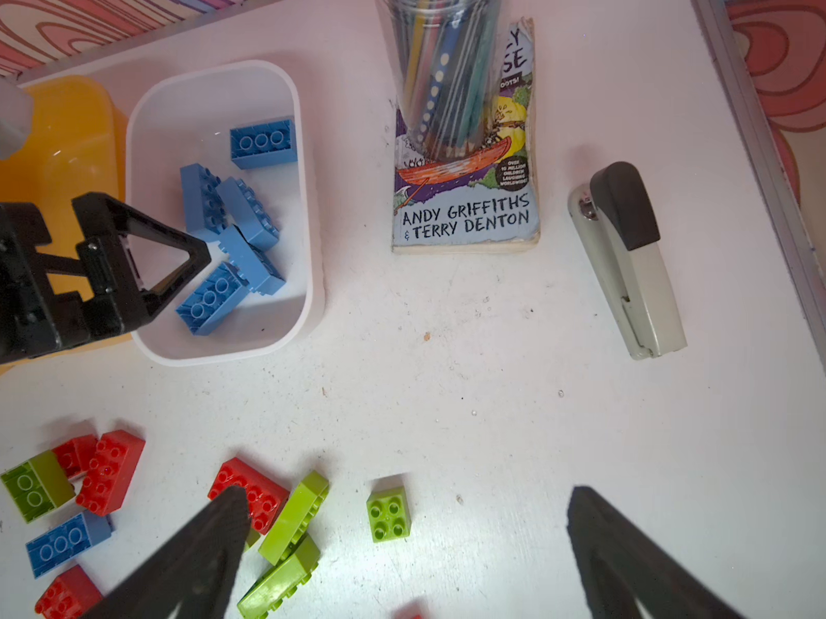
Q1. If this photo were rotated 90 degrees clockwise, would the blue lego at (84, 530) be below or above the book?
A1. above

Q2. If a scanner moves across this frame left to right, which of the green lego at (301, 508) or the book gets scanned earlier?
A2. the green lego

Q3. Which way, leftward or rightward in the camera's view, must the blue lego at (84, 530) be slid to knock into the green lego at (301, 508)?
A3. rightward

